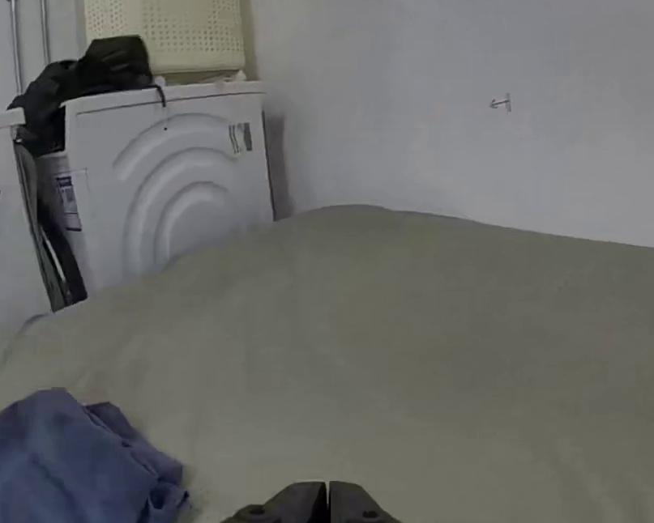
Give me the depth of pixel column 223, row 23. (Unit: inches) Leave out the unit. 44.3
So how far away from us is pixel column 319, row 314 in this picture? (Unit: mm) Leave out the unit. 580
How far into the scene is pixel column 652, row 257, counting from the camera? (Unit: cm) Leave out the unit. 71.2
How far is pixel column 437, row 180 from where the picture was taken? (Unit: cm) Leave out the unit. 108.2
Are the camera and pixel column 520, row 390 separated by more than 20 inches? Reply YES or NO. NO.
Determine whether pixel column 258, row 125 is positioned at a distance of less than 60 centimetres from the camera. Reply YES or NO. NO.
